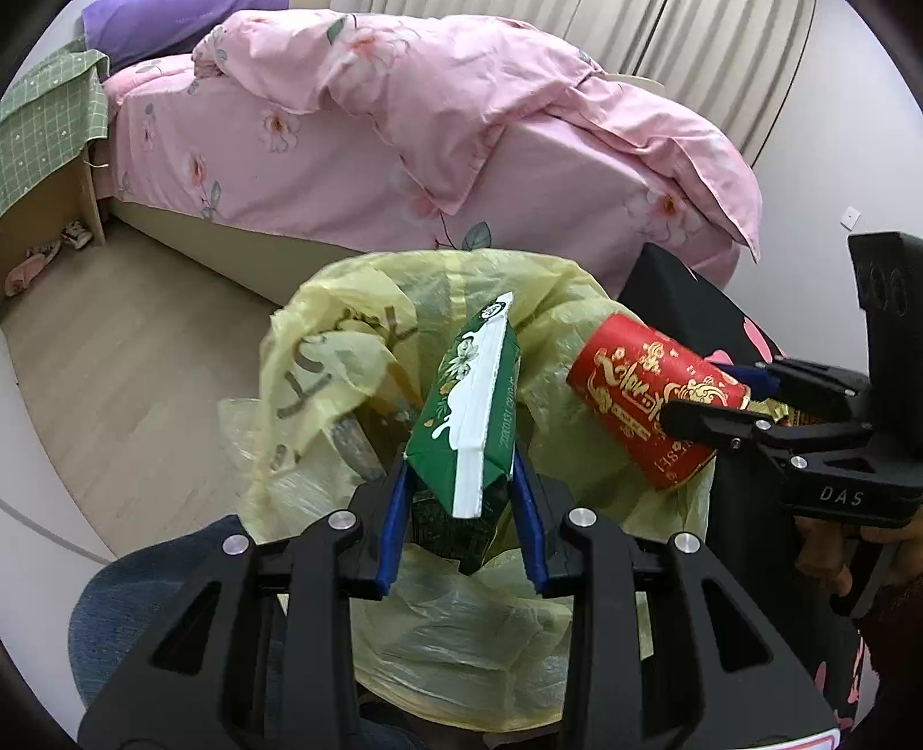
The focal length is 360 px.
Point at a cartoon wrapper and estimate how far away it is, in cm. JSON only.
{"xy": [462, 438], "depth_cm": 9.1}
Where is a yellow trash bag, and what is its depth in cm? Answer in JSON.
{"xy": [472, 652], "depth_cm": 9.2}
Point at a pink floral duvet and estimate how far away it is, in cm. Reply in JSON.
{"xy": [351, 131], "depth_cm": 42.0}
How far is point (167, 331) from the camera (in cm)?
67.1
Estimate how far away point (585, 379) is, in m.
0.168
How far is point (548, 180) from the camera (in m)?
0.394
